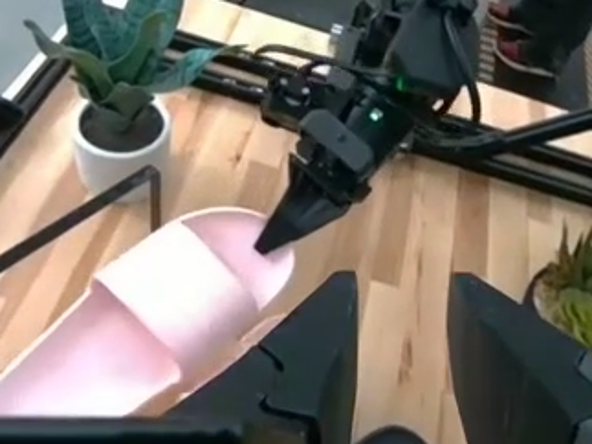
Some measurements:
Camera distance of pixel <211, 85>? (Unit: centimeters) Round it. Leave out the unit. 77
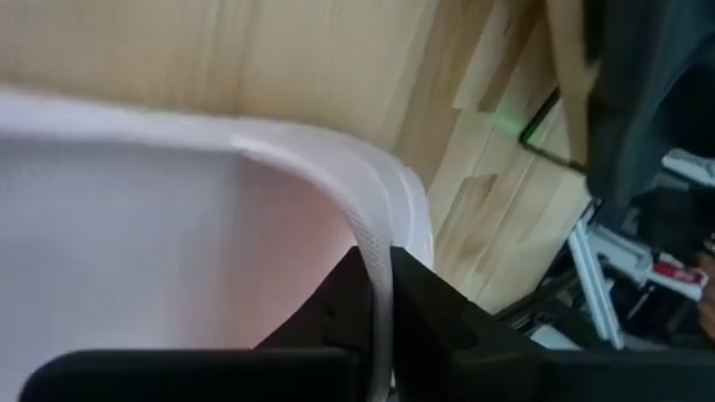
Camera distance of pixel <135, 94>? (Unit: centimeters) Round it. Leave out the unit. 10
